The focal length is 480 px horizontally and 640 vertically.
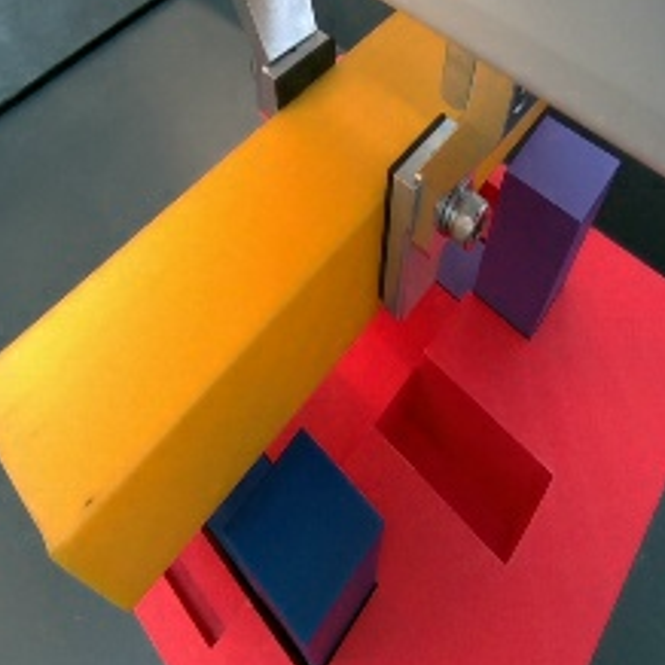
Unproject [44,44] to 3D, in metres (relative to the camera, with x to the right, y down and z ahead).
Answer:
(-0.230, -0.173, 0.374)

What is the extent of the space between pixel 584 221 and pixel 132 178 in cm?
28.6

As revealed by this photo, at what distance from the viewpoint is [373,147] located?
0.395 feet

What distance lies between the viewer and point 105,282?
0.340 ft

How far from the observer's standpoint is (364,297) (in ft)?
0.43

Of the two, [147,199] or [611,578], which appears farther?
[147,199]

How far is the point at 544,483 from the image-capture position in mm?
187

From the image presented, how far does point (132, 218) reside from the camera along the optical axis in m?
0.32

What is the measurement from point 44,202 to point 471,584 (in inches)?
12.66

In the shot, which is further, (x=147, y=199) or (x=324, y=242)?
(x=147, y=199)

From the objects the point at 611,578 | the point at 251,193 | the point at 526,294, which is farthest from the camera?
the point at 526,294

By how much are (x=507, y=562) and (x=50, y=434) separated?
5.83 inches

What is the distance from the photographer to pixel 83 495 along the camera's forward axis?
82 mm

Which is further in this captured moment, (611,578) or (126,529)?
(611,578)

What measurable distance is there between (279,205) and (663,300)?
0.19m

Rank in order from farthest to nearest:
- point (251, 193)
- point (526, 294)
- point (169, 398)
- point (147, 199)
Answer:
point (147, 199) > point (526, 294) > point (251, 193) > point (169, 398)

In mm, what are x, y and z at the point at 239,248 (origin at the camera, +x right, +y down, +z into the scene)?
(-21, -14, 107)

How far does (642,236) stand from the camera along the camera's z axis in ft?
0.93

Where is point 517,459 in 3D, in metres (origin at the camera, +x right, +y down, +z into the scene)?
(0.075, 0.039, 0.193)

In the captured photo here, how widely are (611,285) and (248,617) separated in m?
0.19

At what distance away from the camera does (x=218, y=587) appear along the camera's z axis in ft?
0.58

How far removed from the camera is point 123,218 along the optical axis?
31.5 centimetres

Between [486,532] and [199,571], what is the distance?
125 mm
